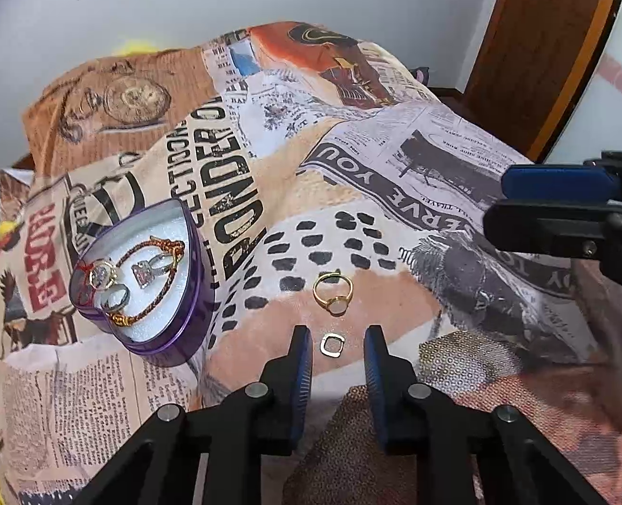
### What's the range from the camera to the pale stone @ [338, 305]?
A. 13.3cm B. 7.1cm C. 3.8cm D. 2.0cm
A.

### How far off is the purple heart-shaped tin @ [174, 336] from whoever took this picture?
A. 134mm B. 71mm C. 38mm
A.

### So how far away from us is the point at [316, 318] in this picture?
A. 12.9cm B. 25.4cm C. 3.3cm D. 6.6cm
A.

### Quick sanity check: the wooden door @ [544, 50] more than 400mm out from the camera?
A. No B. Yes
B.

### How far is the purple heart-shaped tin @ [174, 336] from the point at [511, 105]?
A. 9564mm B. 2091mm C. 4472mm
B.

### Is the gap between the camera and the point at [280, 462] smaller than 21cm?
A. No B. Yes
B.

